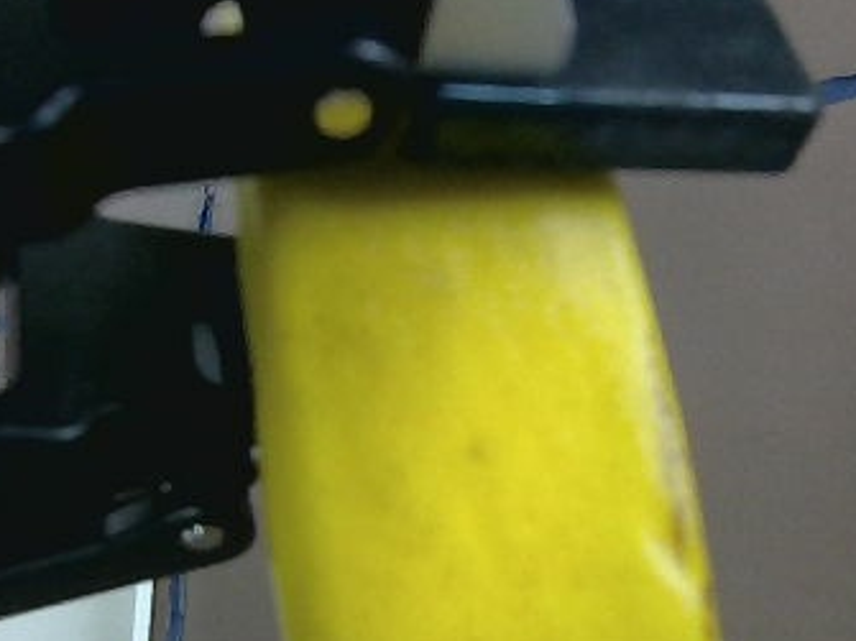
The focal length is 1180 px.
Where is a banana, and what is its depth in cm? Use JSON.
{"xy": [489, 560], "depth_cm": 11.0}
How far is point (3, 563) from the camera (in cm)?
14.3
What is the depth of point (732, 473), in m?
0.380
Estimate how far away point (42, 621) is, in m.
0.552
